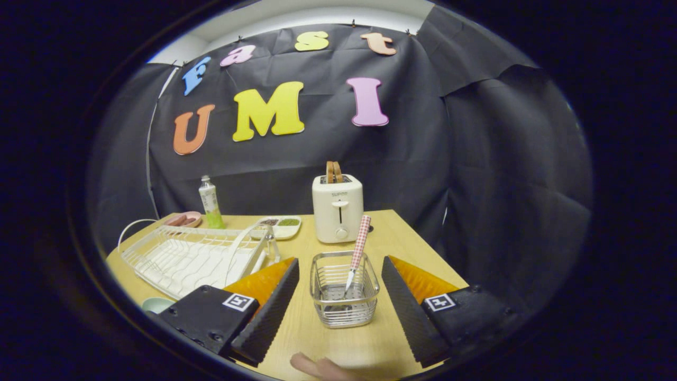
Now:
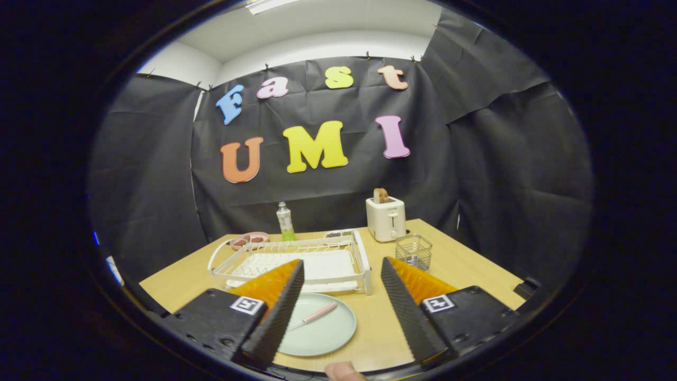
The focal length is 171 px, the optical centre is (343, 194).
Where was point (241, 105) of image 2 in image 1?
[203, 74]
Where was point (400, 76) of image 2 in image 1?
[387, 43]
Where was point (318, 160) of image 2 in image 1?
[267, 126]
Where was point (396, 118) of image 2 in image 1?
[375, 81]
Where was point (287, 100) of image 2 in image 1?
[248, 65]
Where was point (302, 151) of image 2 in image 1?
[251, 116]
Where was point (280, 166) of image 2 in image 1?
[227, 135]
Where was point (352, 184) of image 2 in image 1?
[306, 157]
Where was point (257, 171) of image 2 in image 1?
[203, 141]
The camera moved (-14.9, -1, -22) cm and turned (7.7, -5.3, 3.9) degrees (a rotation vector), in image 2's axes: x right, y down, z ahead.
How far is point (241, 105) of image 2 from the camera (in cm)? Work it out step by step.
Same point in image 1: (203, 74)
Lens distortion: too large to triangulate
Estimated depth ≈ 85.7 cm
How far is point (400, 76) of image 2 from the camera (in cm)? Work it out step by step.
Same point in image 1: (387, 43)
Lens distortion: too large to triangulate
Estimated depth ≈ 88.2 cm
